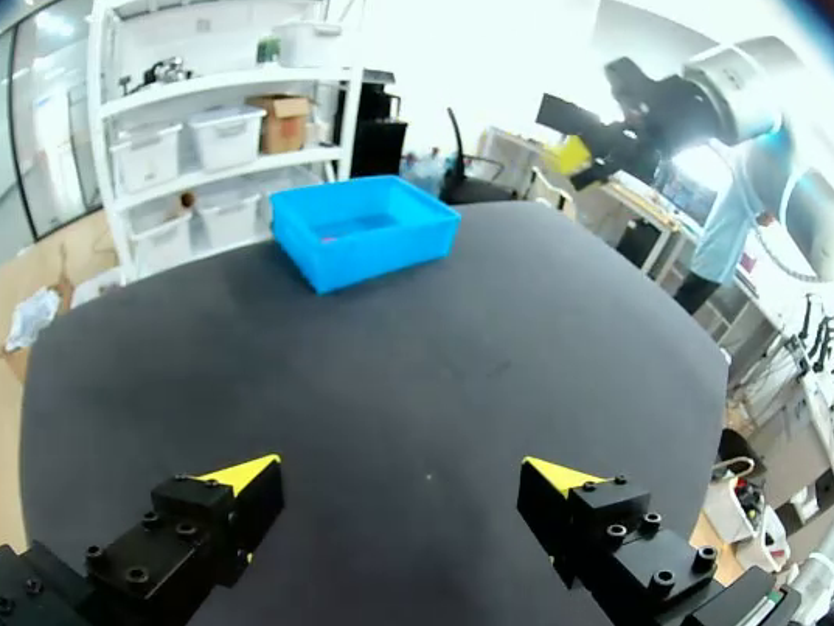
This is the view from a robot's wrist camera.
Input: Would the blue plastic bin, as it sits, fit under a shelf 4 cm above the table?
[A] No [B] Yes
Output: A
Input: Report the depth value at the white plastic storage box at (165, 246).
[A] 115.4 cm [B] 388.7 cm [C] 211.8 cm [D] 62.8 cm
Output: A
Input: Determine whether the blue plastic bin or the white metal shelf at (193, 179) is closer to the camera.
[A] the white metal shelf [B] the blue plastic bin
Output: B
